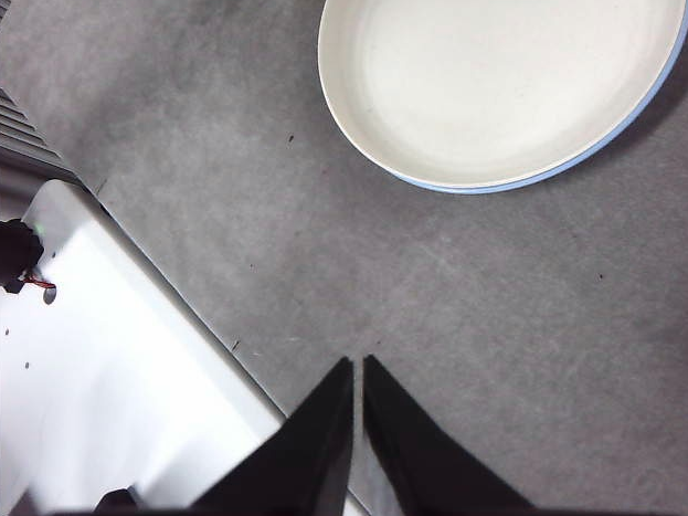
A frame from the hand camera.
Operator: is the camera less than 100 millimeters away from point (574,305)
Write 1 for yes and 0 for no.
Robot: 0
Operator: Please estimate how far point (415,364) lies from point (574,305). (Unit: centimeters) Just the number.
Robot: 9.5
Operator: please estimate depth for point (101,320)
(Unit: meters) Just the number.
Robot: 0.432
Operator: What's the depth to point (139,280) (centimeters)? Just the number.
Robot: 42.0
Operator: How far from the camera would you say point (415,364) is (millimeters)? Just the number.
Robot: 298
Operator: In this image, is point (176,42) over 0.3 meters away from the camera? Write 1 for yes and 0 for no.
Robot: 1
